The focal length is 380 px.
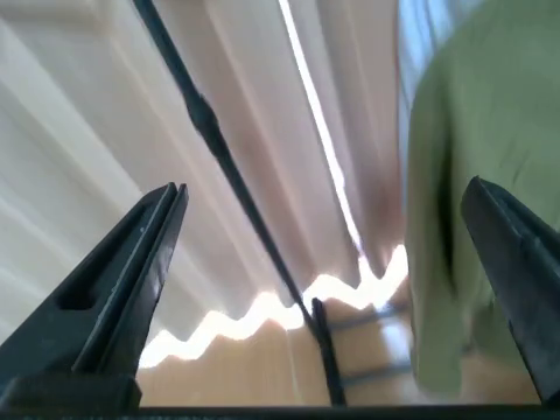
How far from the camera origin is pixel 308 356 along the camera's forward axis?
1.087m

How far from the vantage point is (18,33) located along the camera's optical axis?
0.643 metres

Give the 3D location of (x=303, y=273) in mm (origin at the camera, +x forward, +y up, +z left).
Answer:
(1149, -192, -70)

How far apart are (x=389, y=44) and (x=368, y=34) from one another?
0.057 m

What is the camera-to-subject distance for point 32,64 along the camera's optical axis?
26.63 inches

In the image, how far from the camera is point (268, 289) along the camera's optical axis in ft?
3.881

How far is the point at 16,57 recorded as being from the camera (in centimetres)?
66.6

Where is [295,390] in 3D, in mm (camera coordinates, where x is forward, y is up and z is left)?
(1038, -495, -42)

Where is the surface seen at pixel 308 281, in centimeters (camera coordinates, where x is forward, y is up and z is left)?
(118.0, -22.3, -8.7)

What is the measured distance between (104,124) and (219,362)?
0.764 m

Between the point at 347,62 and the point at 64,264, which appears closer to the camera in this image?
the point at 347,62

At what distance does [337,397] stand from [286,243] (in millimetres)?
417

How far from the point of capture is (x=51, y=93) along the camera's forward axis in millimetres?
712

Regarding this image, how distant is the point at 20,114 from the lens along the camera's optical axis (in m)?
0.731

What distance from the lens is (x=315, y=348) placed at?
1.092 meters

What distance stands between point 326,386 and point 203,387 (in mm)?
368

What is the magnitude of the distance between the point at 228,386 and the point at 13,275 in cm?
63.5

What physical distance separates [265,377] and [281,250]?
37.2cm

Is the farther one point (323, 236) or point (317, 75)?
point (323, 236)

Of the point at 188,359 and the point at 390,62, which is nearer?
the point at 390,62

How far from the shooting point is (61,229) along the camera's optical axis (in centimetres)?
90.4
